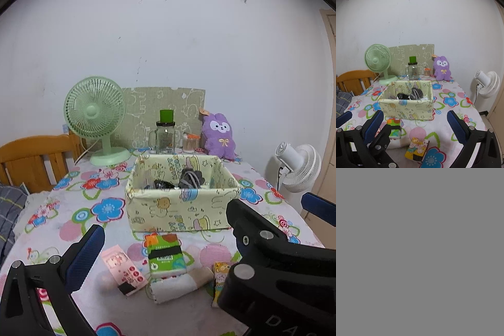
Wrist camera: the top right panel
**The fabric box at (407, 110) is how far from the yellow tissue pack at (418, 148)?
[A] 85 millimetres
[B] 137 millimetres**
B

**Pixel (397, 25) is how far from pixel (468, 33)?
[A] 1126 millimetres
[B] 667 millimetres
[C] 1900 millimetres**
B

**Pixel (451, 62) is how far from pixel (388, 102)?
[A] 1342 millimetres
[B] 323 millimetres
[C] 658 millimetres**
C

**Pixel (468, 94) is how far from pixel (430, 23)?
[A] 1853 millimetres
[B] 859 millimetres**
B

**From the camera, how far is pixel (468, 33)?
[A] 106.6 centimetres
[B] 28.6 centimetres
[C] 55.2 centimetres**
C

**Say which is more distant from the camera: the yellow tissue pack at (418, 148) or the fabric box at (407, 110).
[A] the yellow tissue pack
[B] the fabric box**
B

